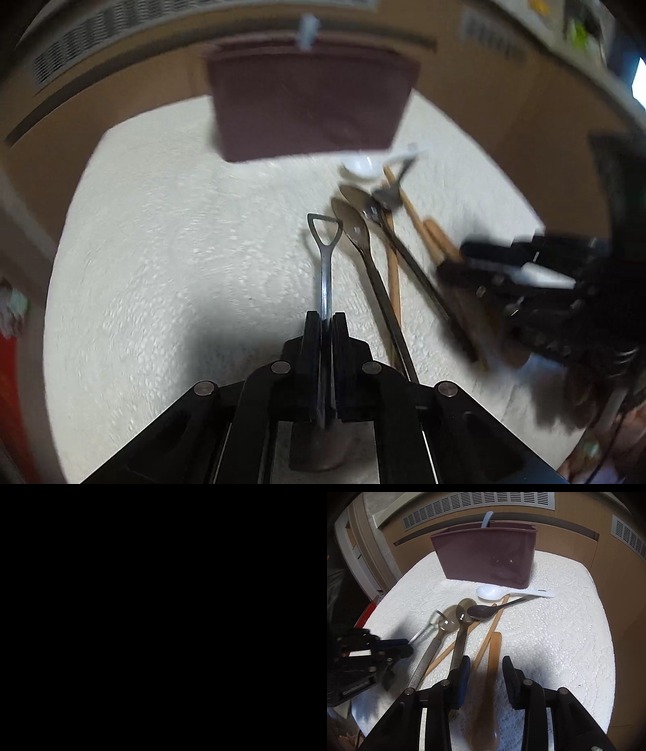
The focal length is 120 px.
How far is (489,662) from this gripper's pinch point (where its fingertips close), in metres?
0.004

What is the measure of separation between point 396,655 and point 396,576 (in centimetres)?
70.7

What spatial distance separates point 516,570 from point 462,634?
0.122 metres

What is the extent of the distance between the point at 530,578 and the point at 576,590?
97mm

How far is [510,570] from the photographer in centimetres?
17.1

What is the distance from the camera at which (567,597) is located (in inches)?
6.85

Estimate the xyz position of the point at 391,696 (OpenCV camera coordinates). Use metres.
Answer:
(-0.131, 0.096, 0.112)

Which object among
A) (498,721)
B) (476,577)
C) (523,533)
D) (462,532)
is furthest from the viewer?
(476,577)

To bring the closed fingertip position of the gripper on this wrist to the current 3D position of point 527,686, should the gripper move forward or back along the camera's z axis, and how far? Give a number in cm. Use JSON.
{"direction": "back", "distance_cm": 5.8}

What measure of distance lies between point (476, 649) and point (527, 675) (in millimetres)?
67

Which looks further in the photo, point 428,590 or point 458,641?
point 428,590

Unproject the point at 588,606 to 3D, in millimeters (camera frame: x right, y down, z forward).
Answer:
(180, -36, 157)

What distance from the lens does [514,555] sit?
148mm

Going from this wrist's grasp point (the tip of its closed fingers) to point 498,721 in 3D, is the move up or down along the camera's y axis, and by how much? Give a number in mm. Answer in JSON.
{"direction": "down", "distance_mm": 57}

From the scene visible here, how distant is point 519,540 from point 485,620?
0.388 ft

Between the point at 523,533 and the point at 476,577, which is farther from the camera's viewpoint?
the point at 476,577

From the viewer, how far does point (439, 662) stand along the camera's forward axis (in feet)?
0.454

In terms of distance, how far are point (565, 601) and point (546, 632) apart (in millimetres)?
78

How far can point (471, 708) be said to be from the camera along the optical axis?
0.105 metres

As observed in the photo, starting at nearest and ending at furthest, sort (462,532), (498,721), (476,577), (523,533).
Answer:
1. (498,721)
2. (523,533)
3. (462,532)
4. (476,577)

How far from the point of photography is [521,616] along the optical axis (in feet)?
0.534

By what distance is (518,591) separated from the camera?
0.630 ft

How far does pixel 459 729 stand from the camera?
9.2 cm

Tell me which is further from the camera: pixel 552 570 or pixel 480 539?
pixel 552 570

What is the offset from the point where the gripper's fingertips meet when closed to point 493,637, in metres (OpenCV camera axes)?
(0.009, -0.024, 0.017)

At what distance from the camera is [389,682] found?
0.125 m

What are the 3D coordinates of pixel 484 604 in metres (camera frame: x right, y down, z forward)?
(-0.002, -0.034, 0.183)
